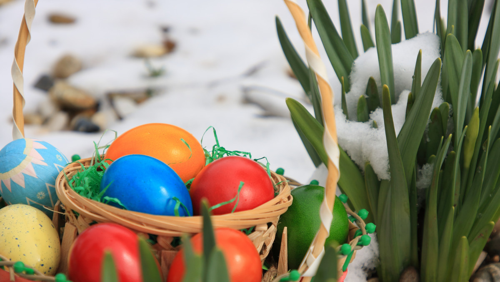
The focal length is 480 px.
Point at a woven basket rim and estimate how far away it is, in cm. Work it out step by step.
Position in the image: (169, 222)
Opposite edges: (61, 202), (281, 214)
Span in pixels = sqrt((281 - 61)^2 + (214 - 202)^2) = 220 px
True span ≈ 11.6 cm
Distance from the camera = focal length * true span / span in pixels = 480 * 11.6 / 220 = 25.3 cm
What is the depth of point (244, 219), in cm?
25.3
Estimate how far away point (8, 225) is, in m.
0.271
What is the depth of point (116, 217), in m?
0.245
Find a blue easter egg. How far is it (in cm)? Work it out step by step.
Position in the image: (146, 186)
Opposite edges: (104, 171), (191, 203)
Span in pixels = sqrt((191 - 104)^2 + (203 - 171)^2) = 93 px
True span ≈ 5.1 cm
Distance from the camera = focal length * true span / span in pixels = 480 * 5.1 / 93 = 26.3 cm
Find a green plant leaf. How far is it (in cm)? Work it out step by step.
Position in the image: (417, 119)
Opposite edges: (406, 178), (437, 58)
Span in pixels = sqrt((437 - 406)^2 + (178 - 58)^2) = 124 px
True span ≈ 7.6 cm
Distance from the camera = focal length * true span / span in pixels = 480 * 7.6 / 124 = 29.4 cm
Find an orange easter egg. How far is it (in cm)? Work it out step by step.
Position in the image: (161, 147)
Opposite edges: (116, 138), (204, 156)
Span in pixels = sqrt((204 - 116)^2 + (156 - 138)^2) = 90 px
True span ≈ 5.9 cm
Distance from the camera = focal length * true span / span in pixels = 480 * 5.9 / 90 = 31.5 cm
